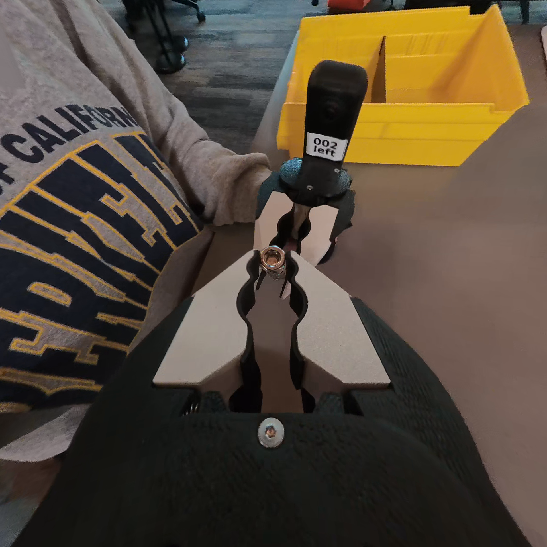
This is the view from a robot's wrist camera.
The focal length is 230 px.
Which of point column 296, row 272 and point column 389, row 311 is at the greater distance from the camera?
[A] point column 296, row 272
[B] point column 389, row 311
Answer: B
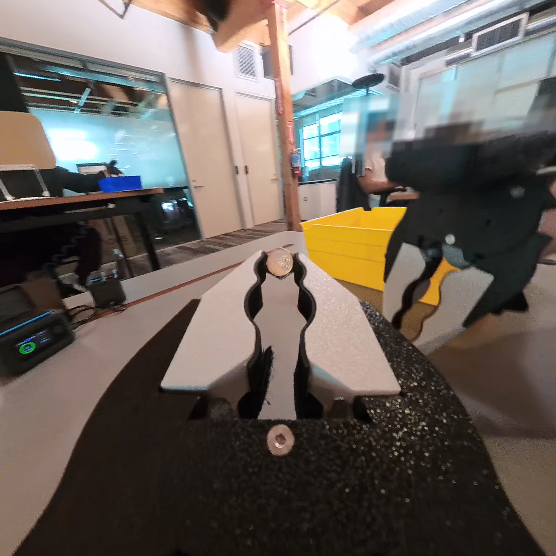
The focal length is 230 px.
Which of point column 67, row 49 and point column 450, row 324 is at the greater distance from the camera?
[A] point column 450, row 324
[B] point column 67, row 49
Answer: B
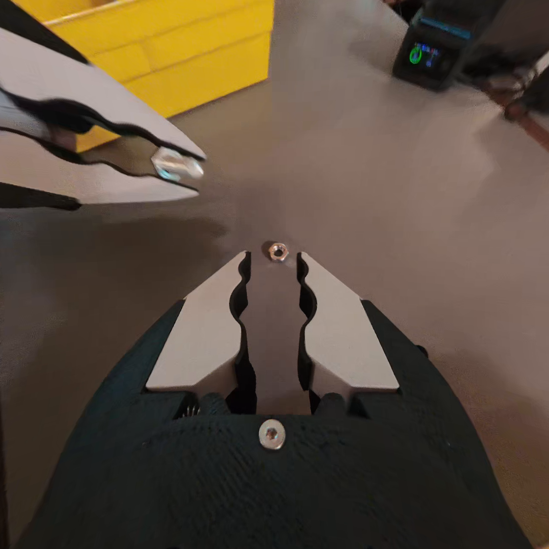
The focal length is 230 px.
Which of point column 297, row 98 and point column 296, row 238 is at the greater distance from the camera?
[A] point column 297, row 98
[B] point column 296, row 238
Answer: A
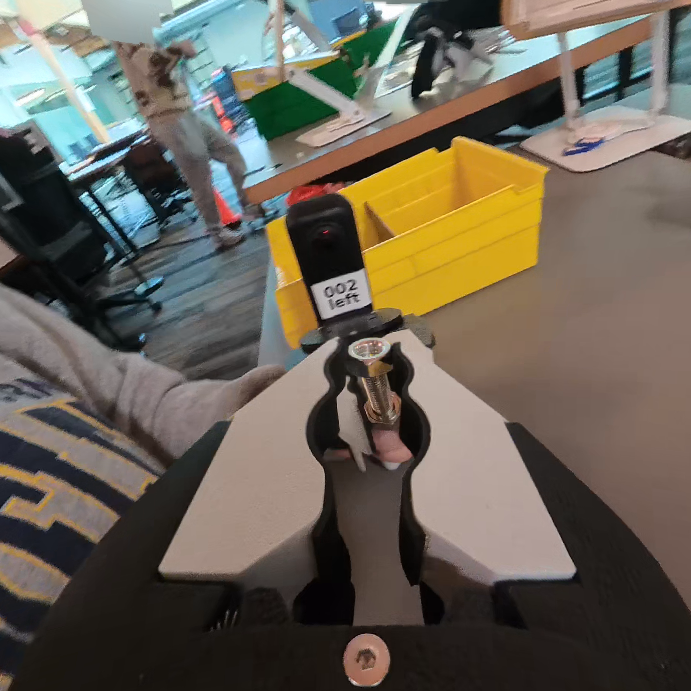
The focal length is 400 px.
Which of point column 9, row 144 and point column 529, row 294 is at the greater distance from the camera?
[A] point column 529, row 294
[B] point column 9, row 144
Answer: B
